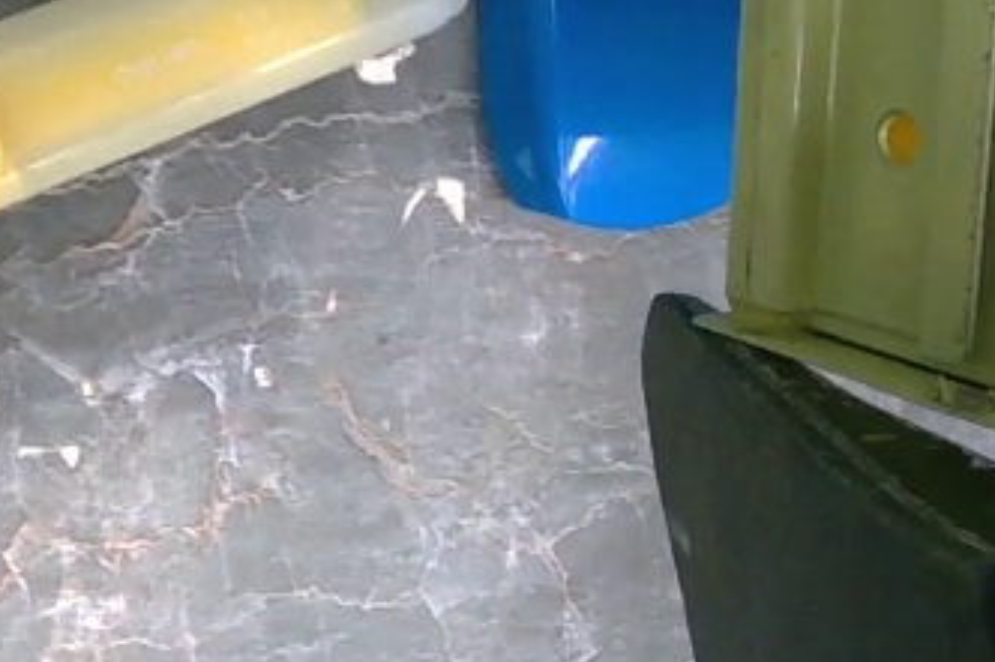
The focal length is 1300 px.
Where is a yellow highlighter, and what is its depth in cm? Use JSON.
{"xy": [49, 94], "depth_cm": 17.1}
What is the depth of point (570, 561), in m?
0.23
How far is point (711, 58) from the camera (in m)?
0.20
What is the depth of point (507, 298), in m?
0.22
